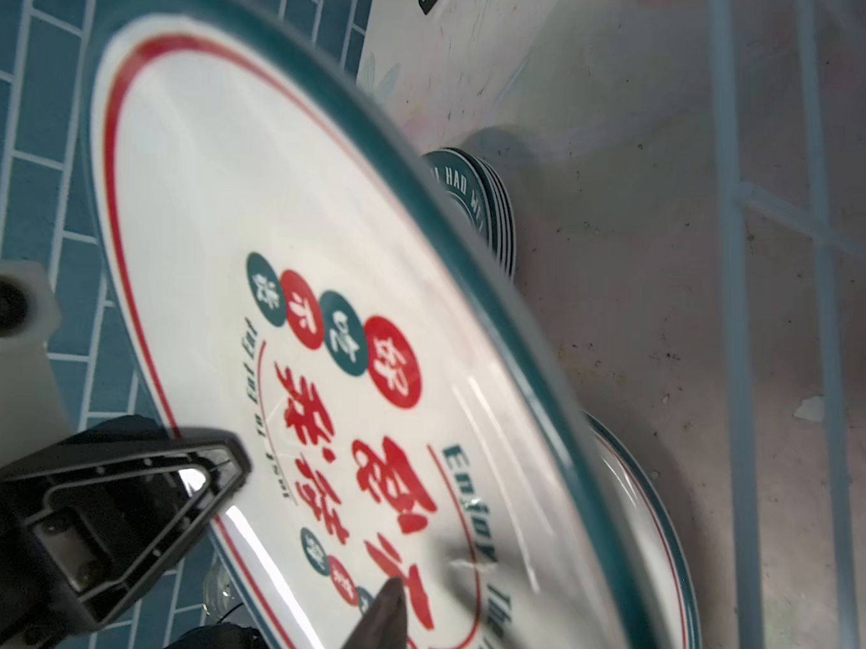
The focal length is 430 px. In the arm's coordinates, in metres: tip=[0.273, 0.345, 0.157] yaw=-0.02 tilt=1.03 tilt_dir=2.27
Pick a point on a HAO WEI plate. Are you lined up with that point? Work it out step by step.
HAO WEI plate: at (329, 330)
Where the gripper would land if it went straight down: (733, 529)
Offset right in the image ≈ -0.010 m
Offset up in the image ≈ 0.052 m
Image right, in the arm's axes = (cos(yaw), sin(yaw)) = (cos(-0.02), sin(-0.02)) = (1.000, -0.020)
Image up, in the arm's axes = (-sin(yaw), cos(yaw)) = (0.020, 1.000)
Move = offset right · image right + offset up · image up = -0.010 · (1.000, -0.020) + 0.052 · (0.020, 1.000) = (-0.009, 0.052) m
Goal = tip + move = (0.273, 0.345) + (-0.009, 0.052) = (0.264, 0.397) m
Length of the move = √((-0.009)² + 0.052²) = 0.053 m
Lined up (within 0.02 m)? 0.053 ≥ 0.02, so no
